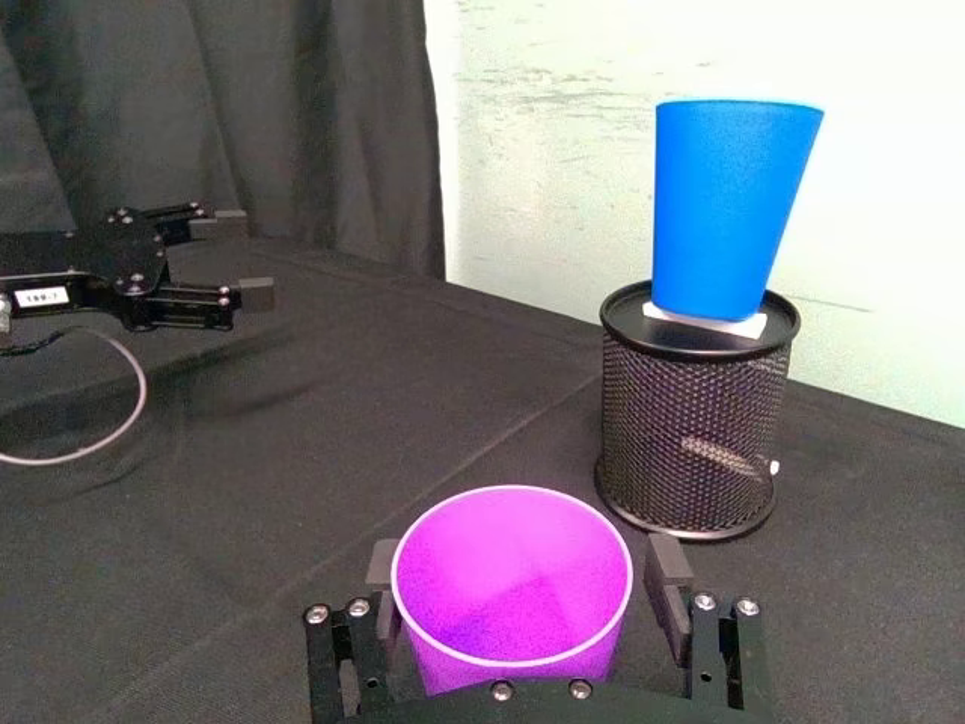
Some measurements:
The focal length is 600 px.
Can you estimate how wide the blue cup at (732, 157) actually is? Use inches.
About 2.0 in, judging by the image.

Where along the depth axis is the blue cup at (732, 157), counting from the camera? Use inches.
Depth: 8.5 in.

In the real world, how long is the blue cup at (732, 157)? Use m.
Best guess, 0.083 m.

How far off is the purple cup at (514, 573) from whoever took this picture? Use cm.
It's 16.9 cm away.

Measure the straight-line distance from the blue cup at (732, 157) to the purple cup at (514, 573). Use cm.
Around 16.5 cm.

